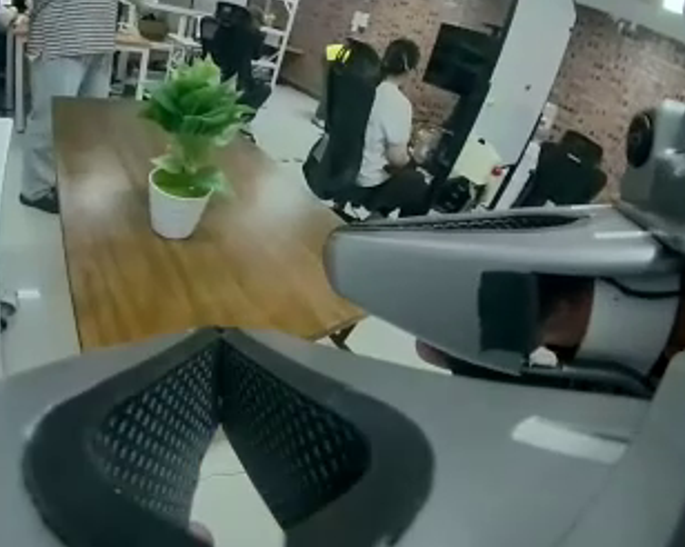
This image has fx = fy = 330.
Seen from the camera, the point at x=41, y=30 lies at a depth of 0.69 metres.
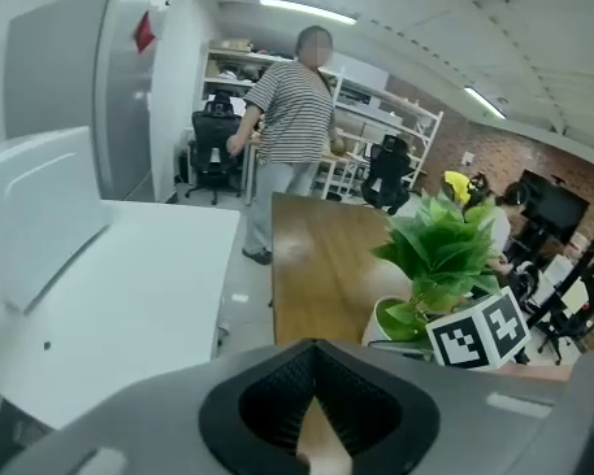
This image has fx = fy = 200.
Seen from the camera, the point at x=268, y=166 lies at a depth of 1.15 metres.
